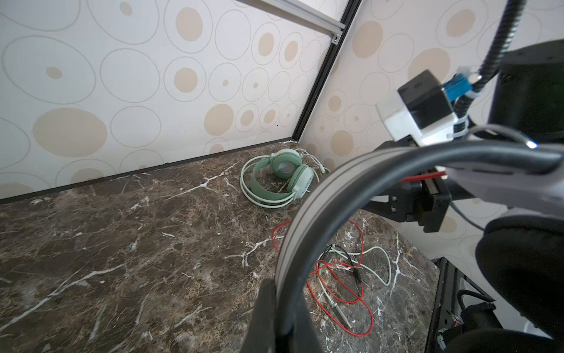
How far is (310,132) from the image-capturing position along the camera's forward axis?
940 mm

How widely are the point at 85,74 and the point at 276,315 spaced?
0.506 metres

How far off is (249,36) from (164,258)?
532 mm

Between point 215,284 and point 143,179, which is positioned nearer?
point 215,284

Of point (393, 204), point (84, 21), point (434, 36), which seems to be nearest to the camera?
point (393, 204)

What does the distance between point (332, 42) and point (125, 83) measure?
67.9cm

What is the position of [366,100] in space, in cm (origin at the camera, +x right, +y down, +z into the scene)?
(32.4, -26.7, 73.8)

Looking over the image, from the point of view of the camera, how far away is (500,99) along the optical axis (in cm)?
17.4

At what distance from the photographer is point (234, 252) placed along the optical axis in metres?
0.441

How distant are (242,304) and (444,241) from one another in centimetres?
71.9

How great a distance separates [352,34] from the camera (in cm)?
71.8

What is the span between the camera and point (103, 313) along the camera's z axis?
0.992ft

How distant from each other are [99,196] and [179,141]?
224 mm

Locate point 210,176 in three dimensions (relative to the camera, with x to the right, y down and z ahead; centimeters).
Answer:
(-20.2, 0.1, 57.5)

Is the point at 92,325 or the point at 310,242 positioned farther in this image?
the point at 92,325

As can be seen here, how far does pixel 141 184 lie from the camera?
479mm

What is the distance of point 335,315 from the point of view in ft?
1.383

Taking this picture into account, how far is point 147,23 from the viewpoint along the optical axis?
372mm

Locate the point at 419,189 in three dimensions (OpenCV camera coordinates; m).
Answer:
(0.146, 0.012, 0.205)

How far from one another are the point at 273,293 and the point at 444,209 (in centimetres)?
20.0

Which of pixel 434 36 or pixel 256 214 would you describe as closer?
pixel 256 214

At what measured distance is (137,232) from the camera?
40.0cm

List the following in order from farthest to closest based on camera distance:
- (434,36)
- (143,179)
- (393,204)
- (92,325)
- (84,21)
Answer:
(434,36)
(143,179)
(84,21)
(92,325)
(393,204)
